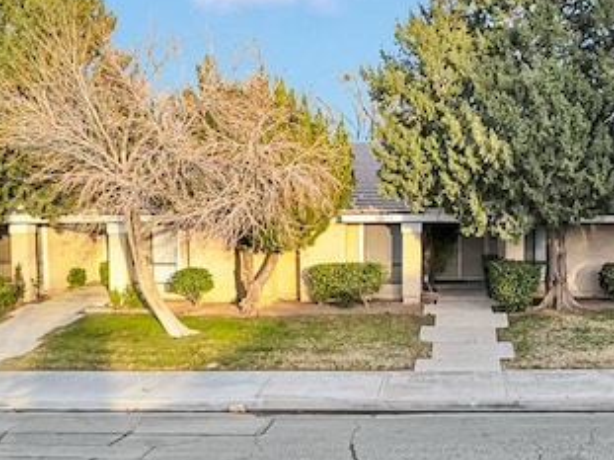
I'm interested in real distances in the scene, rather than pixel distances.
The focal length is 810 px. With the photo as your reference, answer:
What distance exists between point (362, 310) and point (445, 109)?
5.39 m

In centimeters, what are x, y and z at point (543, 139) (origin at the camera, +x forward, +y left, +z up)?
(1607, -482, 186)

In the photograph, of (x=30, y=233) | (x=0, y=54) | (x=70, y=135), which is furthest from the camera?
(x=30, y=233)

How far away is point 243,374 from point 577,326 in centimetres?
717

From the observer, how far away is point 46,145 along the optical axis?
15.9 meters

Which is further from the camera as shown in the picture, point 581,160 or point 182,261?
point 182,261

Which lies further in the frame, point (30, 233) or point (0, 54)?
point (30, 233)

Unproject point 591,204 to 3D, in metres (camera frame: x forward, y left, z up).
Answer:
(16.89, -6.14, 0.56)

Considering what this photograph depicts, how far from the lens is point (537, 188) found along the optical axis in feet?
54.1

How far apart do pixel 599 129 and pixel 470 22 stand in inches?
160

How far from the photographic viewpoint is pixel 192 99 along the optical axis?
16.1 meters

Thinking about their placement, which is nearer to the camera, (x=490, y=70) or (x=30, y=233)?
(x=490, y=70)

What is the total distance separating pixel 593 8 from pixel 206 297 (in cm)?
1192

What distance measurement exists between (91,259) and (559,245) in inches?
588

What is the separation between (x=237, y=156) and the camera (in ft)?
52.1

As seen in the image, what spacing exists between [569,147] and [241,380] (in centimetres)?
809

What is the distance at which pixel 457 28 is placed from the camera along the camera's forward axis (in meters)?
17.7

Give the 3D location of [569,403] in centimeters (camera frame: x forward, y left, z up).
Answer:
(1077, -362, -241)

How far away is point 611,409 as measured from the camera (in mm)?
10499

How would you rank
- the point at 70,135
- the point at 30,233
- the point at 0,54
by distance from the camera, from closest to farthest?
the point at 70,135 < the point at 0,54 < the point at 30,233

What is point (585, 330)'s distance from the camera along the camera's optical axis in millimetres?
15728

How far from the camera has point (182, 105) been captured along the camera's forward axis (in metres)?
15.9

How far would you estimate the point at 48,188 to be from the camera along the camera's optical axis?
20.0 metres
